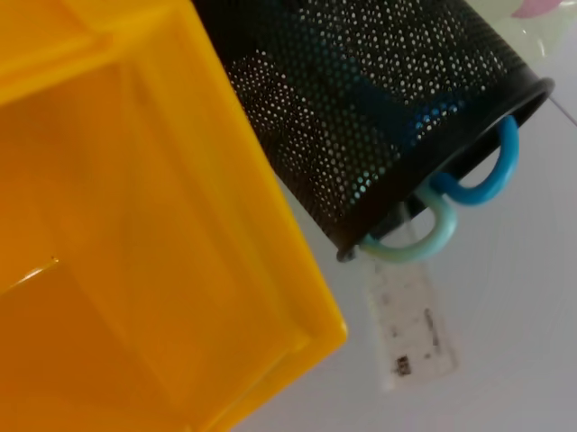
Please report the distance between the lens and the spot at pixel (30, 142). Answer: The camera is 18.3 centimetres from the spot at pixel (30, 142).
What's the distance to the spot at pixel (257, 100) from the camera position? Answer: Maybe 16.2 centimetres.
The spot at pixel (257, 100) is how far from the spot at pixel (199, 354)? Answer: Roughly 8.0 centimetres.
From where the camera is, is the spot at pixel (319, 254) the more distant one compared to the spot at pixel (68, 418)? Answer: yes
distance camera the spot at pixel (199, 354) Answer: Depth: 17.1 centimetres.
Could you estimate how far the spot at pixel (132, 206) is from the camera? Answer: 14.1 centimetres from the camera.
